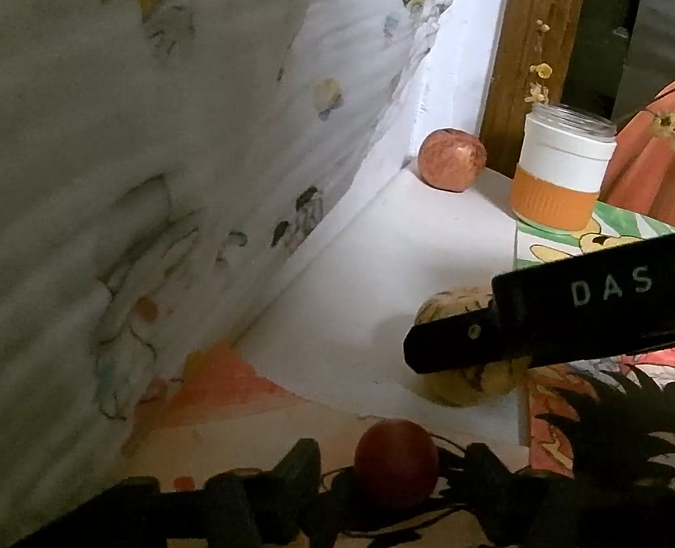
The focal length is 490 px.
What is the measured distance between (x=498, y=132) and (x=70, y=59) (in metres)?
0.48

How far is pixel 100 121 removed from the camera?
76mm

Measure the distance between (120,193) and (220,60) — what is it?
4.0 cm

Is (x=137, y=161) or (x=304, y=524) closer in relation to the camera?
(x=137, y=161)

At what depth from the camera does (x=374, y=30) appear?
0.682 ft

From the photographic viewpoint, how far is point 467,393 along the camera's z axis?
19.1 centimetres

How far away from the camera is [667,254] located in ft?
0.33

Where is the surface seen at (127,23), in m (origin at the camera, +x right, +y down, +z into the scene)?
(-0.038, -0.045, 0.072)

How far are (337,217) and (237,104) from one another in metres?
0.21

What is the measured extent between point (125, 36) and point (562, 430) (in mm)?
208

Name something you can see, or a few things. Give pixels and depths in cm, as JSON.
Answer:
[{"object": "painted cartoon sheet", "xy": [433, 543], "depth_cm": 13.8}, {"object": "small dark red round fruit", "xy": [397, 471], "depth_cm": 14.1}]

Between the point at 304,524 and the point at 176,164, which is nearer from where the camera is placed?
the point at 176,164

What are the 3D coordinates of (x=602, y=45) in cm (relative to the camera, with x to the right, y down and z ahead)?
(36.5, -34.5, 56.9)

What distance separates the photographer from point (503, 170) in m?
0.50

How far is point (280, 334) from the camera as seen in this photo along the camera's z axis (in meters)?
0.23

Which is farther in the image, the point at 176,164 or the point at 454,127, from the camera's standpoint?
the point at 454,127

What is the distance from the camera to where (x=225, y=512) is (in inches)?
3.31

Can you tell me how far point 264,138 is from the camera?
0.523 feet
